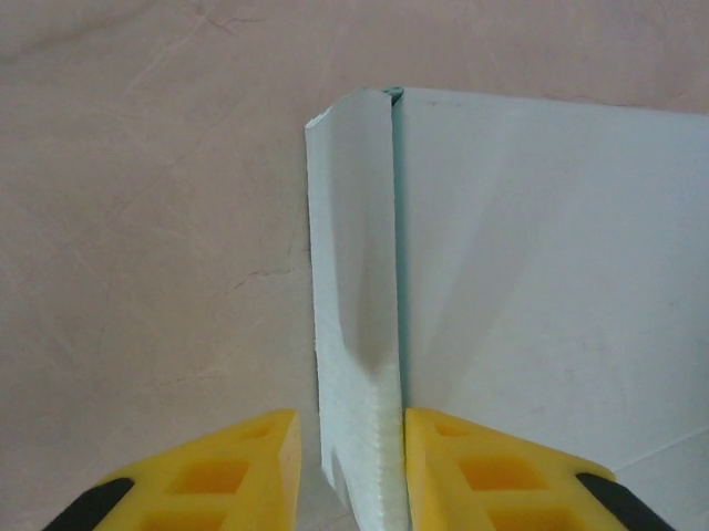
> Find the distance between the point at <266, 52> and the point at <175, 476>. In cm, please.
I get 9.8 cm.
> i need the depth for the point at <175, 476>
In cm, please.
6.5 cm.
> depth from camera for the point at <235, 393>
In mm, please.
Its depth is about 117 mm.
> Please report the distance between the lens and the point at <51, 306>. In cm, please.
I'd say 9.6 cm.
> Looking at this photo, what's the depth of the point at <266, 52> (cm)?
Looks like 11.1 cm.
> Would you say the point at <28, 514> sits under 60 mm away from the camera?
No
